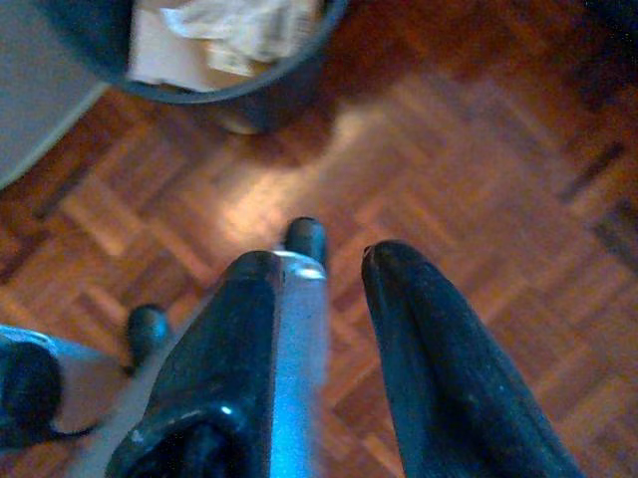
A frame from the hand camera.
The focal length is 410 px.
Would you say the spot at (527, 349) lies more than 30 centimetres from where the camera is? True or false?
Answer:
true
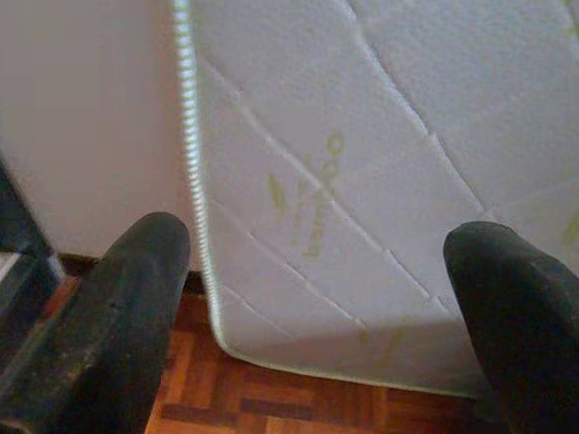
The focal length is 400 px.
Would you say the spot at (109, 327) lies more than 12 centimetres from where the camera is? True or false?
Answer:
false
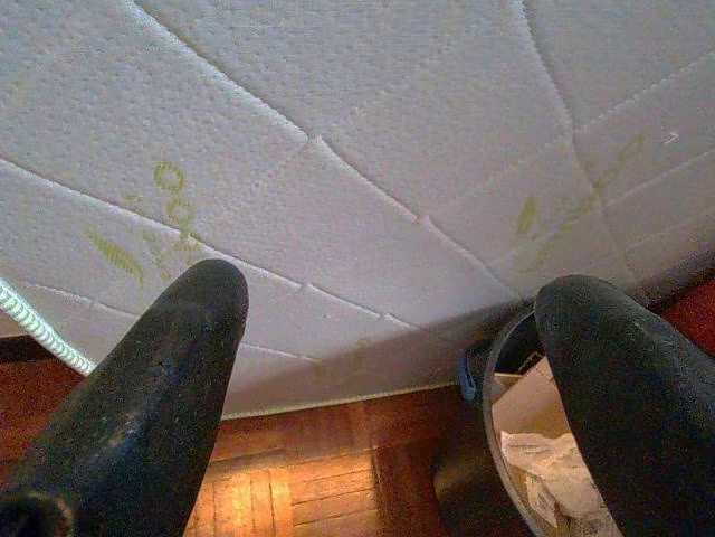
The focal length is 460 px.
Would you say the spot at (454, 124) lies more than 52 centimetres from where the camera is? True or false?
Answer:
false
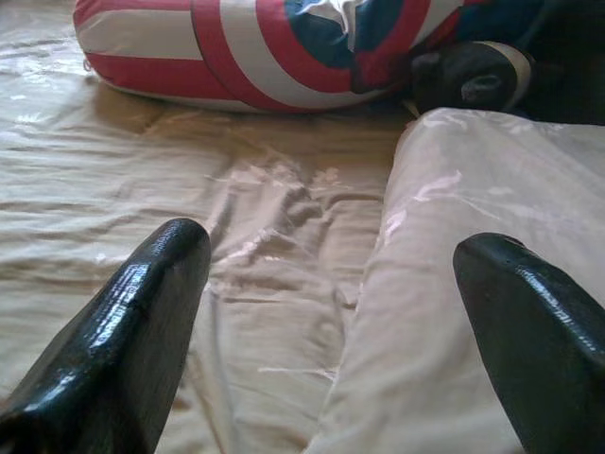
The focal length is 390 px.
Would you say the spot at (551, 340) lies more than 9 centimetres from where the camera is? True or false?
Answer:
false
